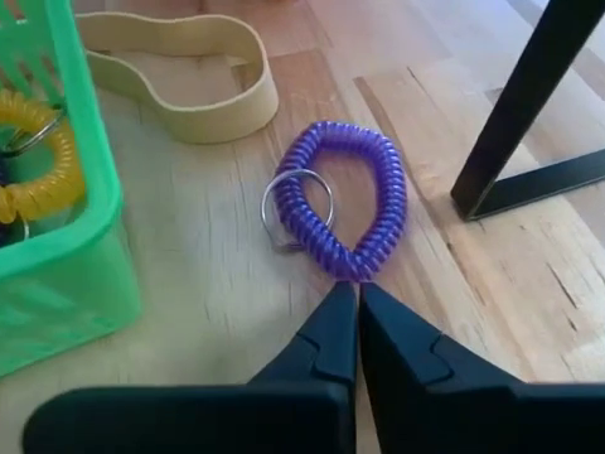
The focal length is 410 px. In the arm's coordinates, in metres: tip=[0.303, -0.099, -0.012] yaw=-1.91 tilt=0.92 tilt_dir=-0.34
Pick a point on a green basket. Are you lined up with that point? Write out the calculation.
Green basket: at (9, 307)
Where the gripper would land if lowered straight down: (362, 303)
Gap right in the picture ≈ -0.070 m
Gap up in the picture ≈ -0.015 m
Picture right, in the arm's axes = (cos(yaw), sin(yaw)) = (cos(-1.91), sin(-1.91)) = (-0.333, -0.943)
Picture up, in the arm's axes = (-sin(yaw), cos(yaw)) = (0.943, -0.333)
Move = gap right × picture right + gap up × picture up = -0.070 × (-0.333, -0.943) + (-0.015) × (0.943, -0.333) = (0.009, 0.071) m
New position = tip + move = (0.303, -0.099) + (0.009, 0.071) = (0.312, -0.028) m
Distance to move = √(0.009² + 0.071²) = 0.072 m
Lined up (within 0.02 m)? 0.072 ≥ 0.02, so no
